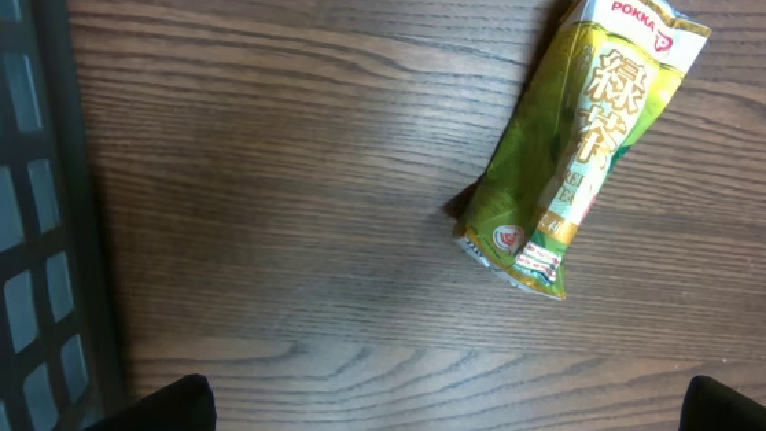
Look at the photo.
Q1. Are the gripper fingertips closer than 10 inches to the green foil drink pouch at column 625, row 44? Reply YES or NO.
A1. YES

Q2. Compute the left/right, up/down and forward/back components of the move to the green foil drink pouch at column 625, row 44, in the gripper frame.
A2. right by 2.9 inches / up by 2.6 inches / forward by 4.7 inches

